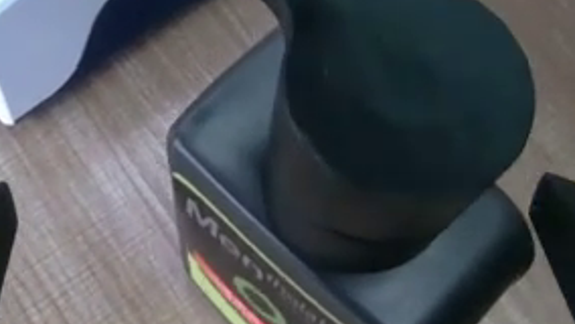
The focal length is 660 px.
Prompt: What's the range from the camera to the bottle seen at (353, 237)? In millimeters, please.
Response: 96 millimeters

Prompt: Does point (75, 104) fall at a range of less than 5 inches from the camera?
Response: No

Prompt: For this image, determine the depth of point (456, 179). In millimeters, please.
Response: 84 millimeters

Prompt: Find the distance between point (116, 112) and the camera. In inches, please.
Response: 9.0 inches

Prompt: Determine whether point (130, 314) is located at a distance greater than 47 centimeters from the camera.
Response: No

